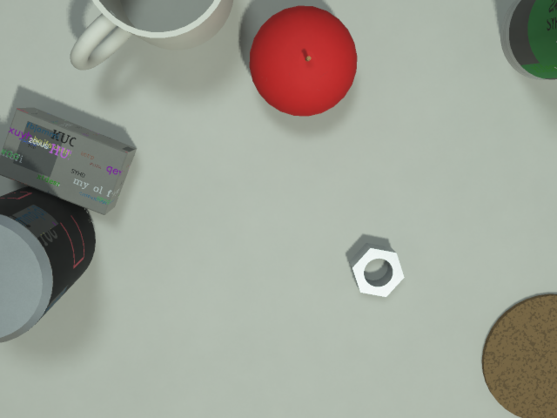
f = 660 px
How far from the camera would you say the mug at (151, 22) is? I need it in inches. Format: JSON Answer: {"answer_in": 17.0}
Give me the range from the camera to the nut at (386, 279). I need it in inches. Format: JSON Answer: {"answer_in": 18.2}
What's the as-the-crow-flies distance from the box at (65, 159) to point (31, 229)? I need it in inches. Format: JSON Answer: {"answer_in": 2.9}
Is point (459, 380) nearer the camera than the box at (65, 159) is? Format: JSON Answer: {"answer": false}
